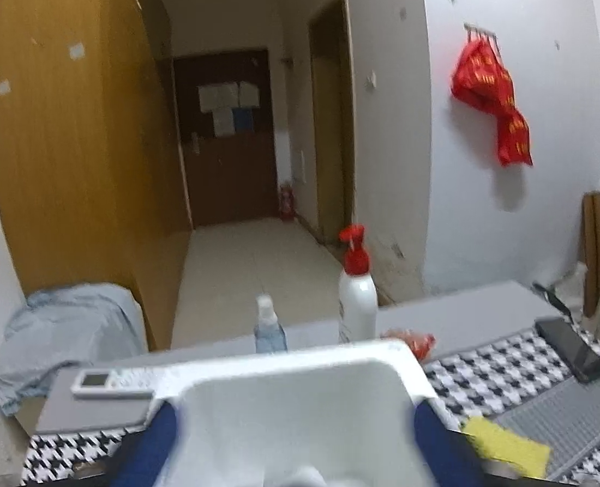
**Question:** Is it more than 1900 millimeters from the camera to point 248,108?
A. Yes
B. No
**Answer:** A.

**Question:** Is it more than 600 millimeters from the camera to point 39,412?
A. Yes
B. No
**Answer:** A.

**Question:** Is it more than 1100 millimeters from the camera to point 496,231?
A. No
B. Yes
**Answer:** B.

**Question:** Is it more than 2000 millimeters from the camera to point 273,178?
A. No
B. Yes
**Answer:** B.

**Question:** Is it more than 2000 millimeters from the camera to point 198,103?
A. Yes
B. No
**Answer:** A.

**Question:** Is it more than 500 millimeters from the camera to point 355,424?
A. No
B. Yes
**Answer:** A.

